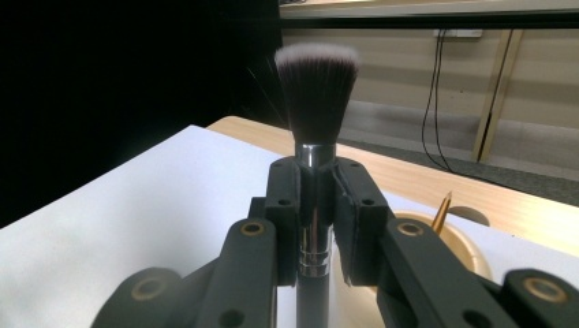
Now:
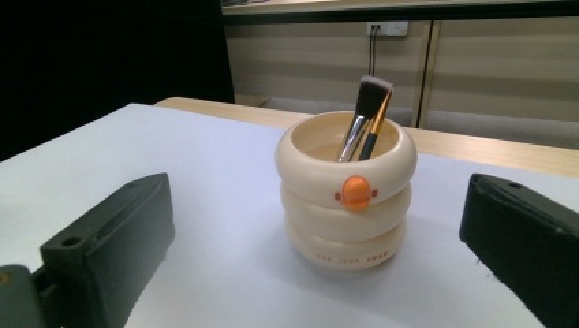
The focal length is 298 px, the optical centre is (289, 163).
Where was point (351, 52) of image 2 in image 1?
[414, 54]
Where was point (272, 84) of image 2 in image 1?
hidden
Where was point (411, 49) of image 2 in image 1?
[485, 52]
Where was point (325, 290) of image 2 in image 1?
out of view
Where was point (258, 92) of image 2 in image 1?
hidden
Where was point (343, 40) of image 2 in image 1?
[406, 40]
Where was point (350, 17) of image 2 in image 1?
[416, 23]
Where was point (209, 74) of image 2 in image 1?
[264, 77]
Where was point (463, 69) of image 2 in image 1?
[549, 75]
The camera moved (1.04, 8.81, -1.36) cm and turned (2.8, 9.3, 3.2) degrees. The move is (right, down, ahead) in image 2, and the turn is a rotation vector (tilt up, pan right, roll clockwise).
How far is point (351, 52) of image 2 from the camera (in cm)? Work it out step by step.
In image 1: (414, 54)
Lens distortion: small
Without the rotation = (414, 54) rotated by (-2.8, -9.3, -3.2) degrees = (353, 70)
Disparity in y = 70 - 52 = 18 px
Pixels from centre = 70 - 163 = -93 px
Depth = (focal length * move down - pixels from centre * move ahead) / disparity = (298 * 8.81 - (-93) * (-1.36)) / 18 = (2625.38 - 126.48) / 18 = 2498.9 / 18 = 138.8 cm
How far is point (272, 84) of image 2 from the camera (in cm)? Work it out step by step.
In image 1: hidden, so can't triangulate
Depth: about 170.1 cm
